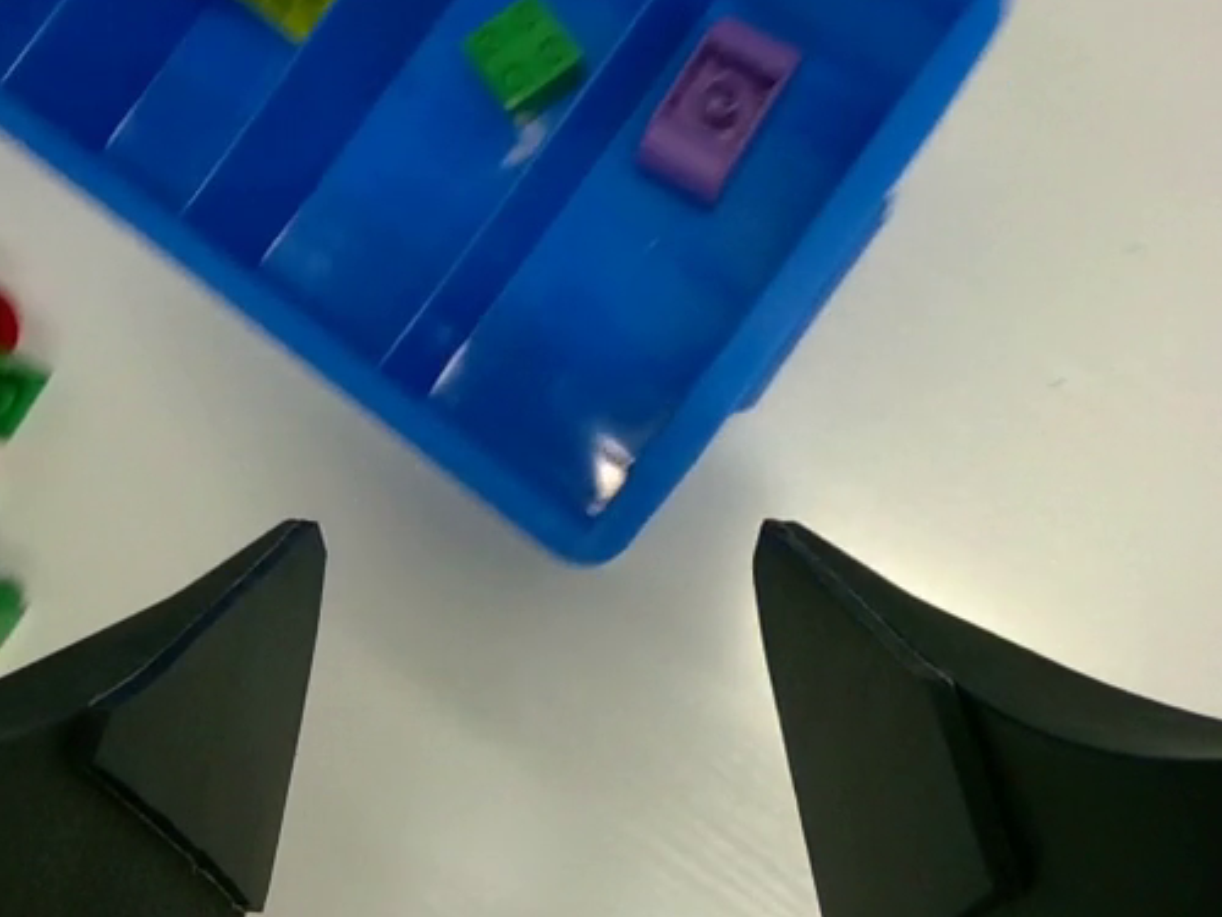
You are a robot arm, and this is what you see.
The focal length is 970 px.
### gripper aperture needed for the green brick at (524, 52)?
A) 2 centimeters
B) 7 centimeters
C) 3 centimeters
C

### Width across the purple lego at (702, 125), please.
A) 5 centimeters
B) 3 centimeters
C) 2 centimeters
B

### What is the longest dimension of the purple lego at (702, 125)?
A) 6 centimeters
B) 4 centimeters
A

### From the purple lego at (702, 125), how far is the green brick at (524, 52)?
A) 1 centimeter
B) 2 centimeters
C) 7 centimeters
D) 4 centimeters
C

